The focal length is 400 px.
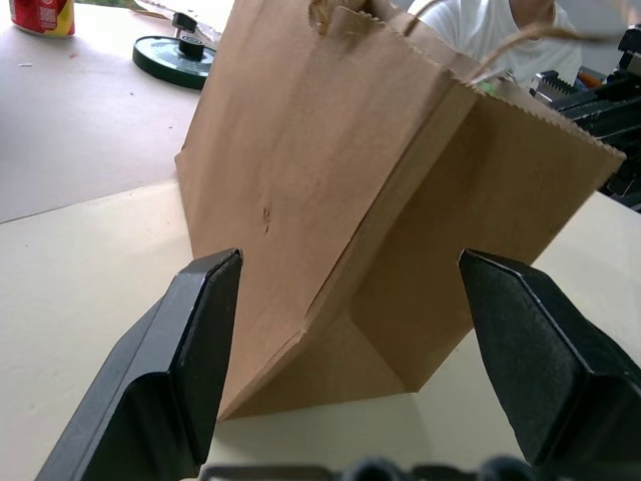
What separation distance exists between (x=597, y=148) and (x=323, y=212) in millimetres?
85

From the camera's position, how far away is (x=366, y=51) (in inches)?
4.27

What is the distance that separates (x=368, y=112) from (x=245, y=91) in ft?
0.347

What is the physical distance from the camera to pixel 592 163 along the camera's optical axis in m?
0.120

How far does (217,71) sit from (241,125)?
0.268 feet

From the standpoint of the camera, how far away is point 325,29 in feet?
0.427

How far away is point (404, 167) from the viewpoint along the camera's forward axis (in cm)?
9.1

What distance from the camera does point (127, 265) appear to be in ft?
0.671

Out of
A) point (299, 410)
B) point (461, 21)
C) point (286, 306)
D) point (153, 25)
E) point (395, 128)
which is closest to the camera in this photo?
point (395, 128)

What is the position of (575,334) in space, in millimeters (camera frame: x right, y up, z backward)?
(43, -15, -65)

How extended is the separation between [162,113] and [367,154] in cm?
30.1

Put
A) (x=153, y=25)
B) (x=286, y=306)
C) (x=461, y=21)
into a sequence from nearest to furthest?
(x=286, y=306) < (x=153, y=25) < (x=461, y=21)

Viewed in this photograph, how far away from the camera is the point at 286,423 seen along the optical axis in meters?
0.171

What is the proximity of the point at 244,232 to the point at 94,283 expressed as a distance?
0.086m

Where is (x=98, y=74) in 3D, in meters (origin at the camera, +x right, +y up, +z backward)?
(-0.203, 0.155, -0.359)

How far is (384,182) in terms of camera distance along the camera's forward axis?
0.308 feet

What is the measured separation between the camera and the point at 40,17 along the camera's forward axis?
366 mm

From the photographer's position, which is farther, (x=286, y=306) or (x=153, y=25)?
(x=153, y=25)

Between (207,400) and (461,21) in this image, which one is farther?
(461,21)

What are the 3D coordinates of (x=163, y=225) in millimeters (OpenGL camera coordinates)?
(-93, 10, -236)

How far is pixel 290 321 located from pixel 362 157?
0.169 feet

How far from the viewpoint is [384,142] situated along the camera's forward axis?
0.096 metres

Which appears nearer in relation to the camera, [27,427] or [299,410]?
[27,427]
